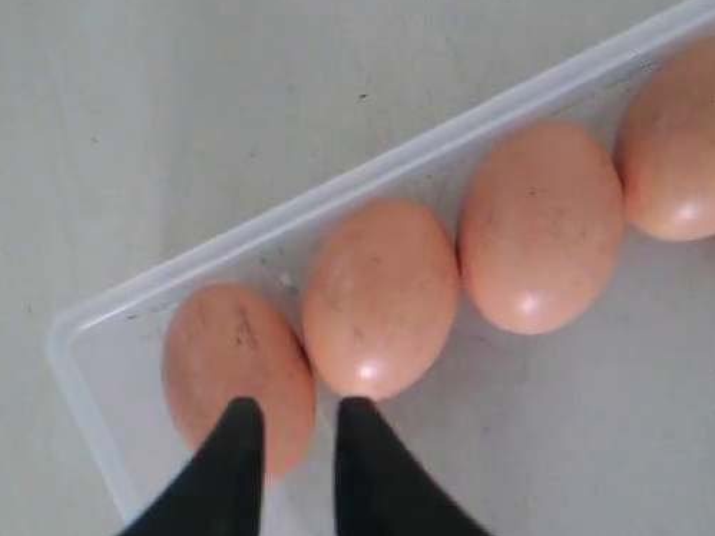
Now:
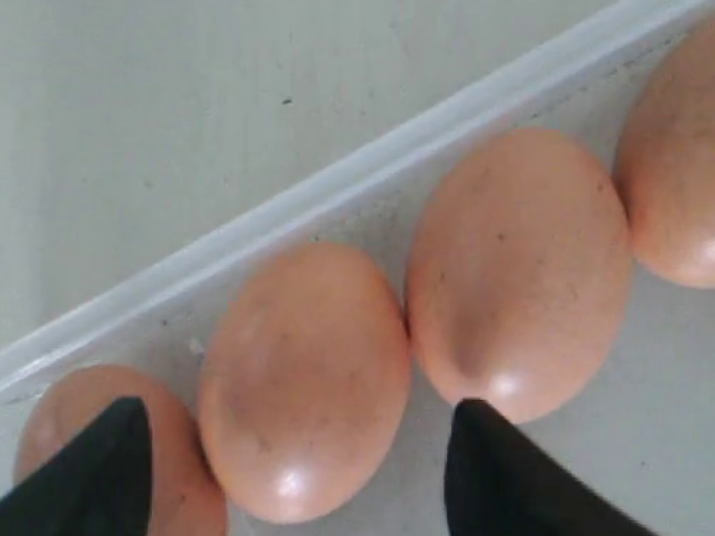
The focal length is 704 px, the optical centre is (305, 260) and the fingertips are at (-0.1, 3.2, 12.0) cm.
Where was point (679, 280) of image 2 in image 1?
[658, 234]
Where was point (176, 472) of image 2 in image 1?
[286, 357]
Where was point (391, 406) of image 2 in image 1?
[446, 315]
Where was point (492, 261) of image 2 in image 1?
[525, 210]
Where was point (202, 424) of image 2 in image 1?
[306, 325]
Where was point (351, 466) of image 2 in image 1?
[417, 356]
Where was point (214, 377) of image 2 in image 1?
[315, 290]
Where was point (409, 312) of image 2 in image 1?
[459, 248]
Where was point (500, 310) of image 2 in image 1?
[531, 245]
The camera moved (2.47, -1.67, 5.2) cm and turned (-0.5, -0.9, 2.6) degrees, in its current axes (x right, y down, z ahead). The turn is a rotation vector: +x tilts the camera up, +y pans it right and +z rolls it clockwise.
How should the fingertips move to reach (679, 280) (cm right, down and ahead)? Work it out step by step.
In image 1: (658, 234)
Lens distortion: small
Corrected for the turn = (658, 234) rotated by (0.5, 0.9, -2.6) degrees = (670, 211)
Parallax in y = 211 - 280 = -69 px
Pixels from centre = 211 - 260 = -49 px
Depth = (focal length × move down - pixels from centre × move ahead) / parallax = (704 × (-1.67) - (-49) × 5.2) / (-69) = (-1175.68 - (-254.8)) / (-69) = -920.88 / (-69) = 13.3 cm
Right of the camera = (x - centre x) × depth / focal length = (679 - 305) × 13.3 / 704 = 7.1 cm
Down from the camera = (y - centre y) × depth / focal length = (280 - 260) × 13.3 / 704 = 0.4 cm
From the fingertips = (right, down, depth) - fingertips = (7.1, 0.4, 13.3) - (-0.1, 3.2, 12.0) = (7.2, -2.8, 1.3) cm
If I closed now, would that point be between the fingertips? no
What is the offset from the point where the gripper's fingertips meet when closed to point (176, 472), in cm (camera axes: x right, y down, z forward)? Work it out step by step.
In image 1: (286, 357)
Lens distortion: small
Corrected for the turn = (286, 357) rotated by (0.5, 0.9, -2.6) degrees = (301, 351)
Parallax in x = 301 - 176 = 125 px
Pixels from centre = 301 - 305 = -4 px
Depth = (focal length × move right - pixels from centre × move ahead) / parallax = (704 × 2.47 - (-4) × 5.2) / 125 = (1738.88 - (-20.8)) / 125 = 1759.68 / 125 = 14.1 cm
Right of the camera = (x - centre x) × depth / focal length = (176 - 305) × 14.1 / 704 = -2.6 cm
Down from the camera = (y - centre y) × depth / focal length = (472 - 260) × 14.1 / 704 = 4.2 cm
From the fingertips = (right, down, depth) - fingertips = (-2.6, 4.2, 14.1) - (-0.1, 3.2, 12.0) = (-2.5, 1.0, 2.1) cm
If I closed now, would that point be between the fingertips? no
